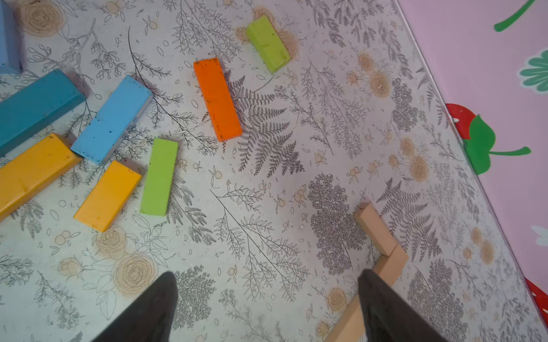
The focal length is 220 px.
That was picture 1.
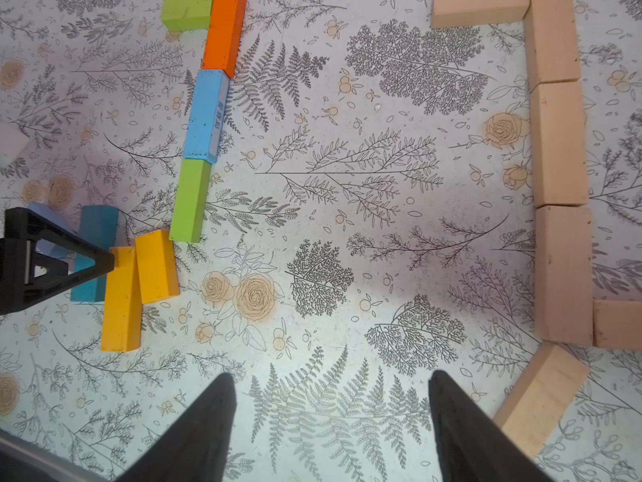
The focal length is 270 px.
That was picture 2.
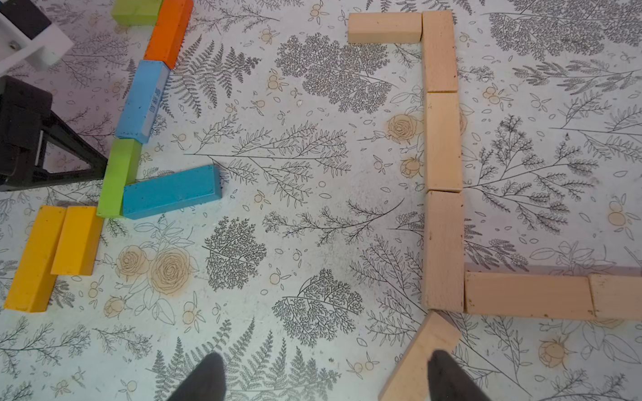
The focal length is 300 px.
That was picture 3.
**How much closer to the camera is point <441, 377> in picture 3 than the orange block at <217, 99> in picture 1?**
164 mm.

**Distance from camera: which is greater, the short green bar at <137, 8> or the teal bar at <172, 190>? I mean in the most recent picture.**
The short green bar.

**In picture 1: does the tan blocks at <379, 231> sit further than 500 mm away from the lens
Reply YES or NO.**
NO.

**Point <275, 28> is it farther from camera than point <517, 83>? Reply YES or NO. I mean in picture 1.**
NO.

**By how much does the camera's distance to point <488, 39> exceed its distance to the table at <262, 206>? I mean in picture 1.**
68 mm.

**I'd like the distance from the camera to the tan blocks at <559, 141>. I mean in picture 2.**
195 mm.

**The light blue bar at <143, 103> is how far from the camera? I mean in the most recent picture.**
320 mm.

